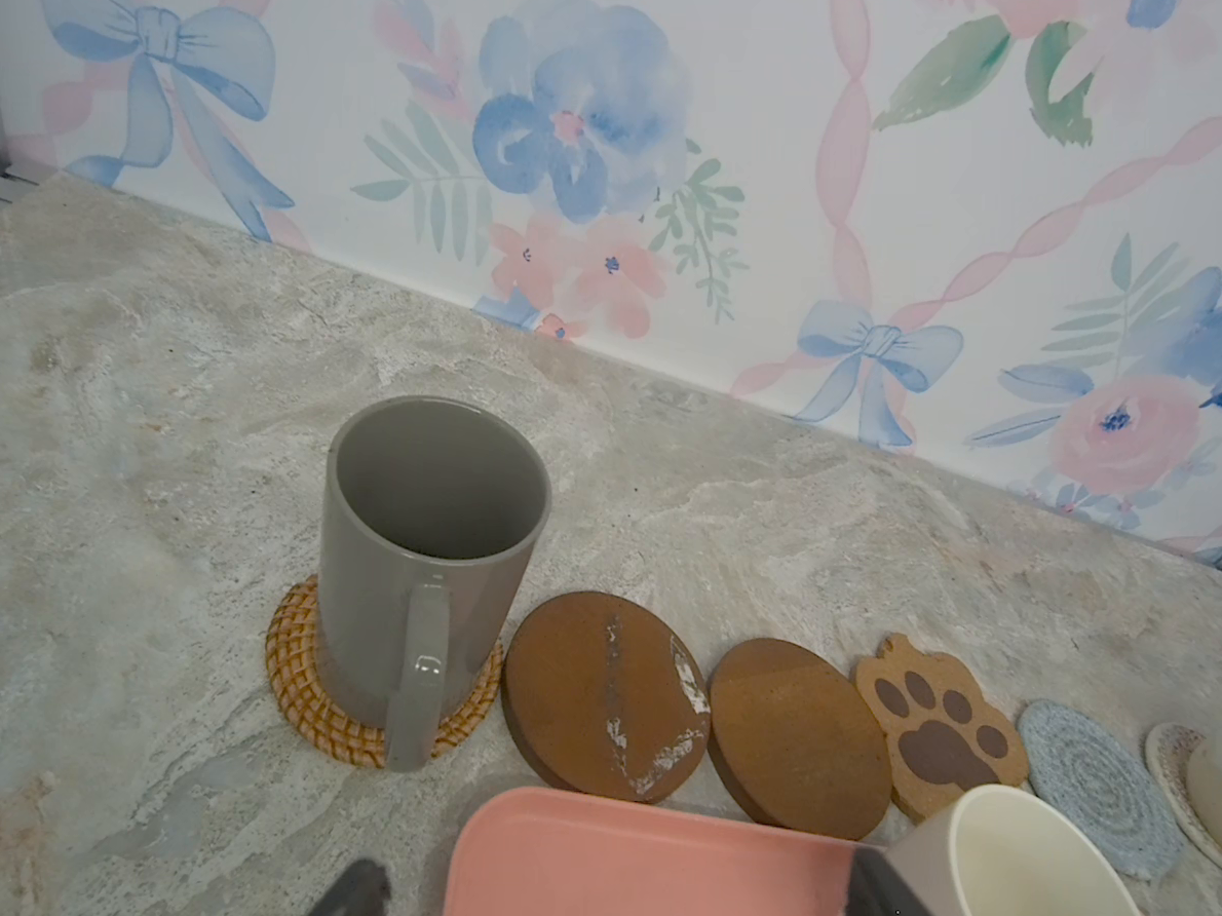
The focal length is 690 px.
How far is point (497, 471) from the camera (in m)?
0.288
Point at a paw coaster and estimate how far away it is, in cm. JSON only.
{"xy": [952, 740], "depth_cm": 41.6}
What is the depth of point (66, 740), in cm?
26.4
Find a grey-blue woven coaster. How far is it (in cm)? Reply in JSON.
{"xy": [1089, 774], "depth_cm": 43.7}
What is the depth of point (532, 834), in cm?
29.7
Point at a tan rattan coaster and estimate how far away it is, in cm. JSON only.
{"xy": [349, 740], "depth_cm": 29.5}
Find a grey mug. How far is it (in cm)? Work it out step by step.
Location: (438, 492)
Edges: (346, 712), (469, 405)
Size in the image = √((469 - 346)² + (712 - 405)²) = 331 px
Physical size ≈ 13.0 cm
Distance from the camera = focal length · physical size / size in the image = 690 · 13.0 / 331 = 27.1 cm
